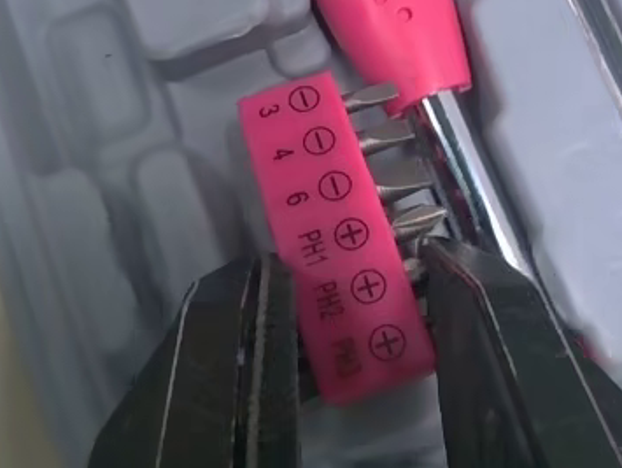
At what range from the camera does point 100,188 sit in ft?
0.35

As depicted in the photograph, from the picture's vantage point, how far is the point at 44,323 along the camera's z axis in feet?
0.34

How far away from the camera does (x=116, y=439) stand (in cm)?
6.3

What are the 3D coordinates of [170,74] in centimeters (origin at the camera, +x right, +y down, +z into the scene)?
(-2.3, -2.6, 11.2)

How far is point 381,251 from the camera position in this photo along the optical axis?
0.10 meters

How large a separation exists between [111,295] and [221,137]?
3.1 cm

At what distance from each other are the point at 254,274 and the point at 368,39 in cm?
4.4

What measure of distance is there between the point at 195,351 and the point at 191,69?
0.188 feet

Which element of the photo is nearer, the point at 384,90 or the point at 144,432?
the point at 144,432

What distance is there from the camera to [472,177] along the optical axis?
10.9 centimetres

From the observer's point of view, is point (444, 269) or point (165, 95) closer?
point (444, 269)

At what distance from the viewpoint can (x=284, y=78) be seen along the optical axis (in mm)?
114

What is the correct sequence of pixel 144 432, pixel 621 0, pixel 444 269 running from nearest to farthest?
pixel 144 432, pixel 444 269, pixel 621 0

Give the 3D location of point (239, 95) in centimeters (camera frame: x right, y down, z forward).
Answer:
(-1.2, -2.3, 11.4)

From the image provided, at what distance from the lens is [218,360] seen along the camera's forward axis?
0.07 metres

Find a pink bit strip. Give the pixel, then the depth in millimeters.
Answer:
(312, 174), 97 millimeters

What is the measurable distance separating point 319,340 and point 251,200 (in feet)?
0.09

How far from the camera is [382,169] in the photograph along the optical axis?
107mm
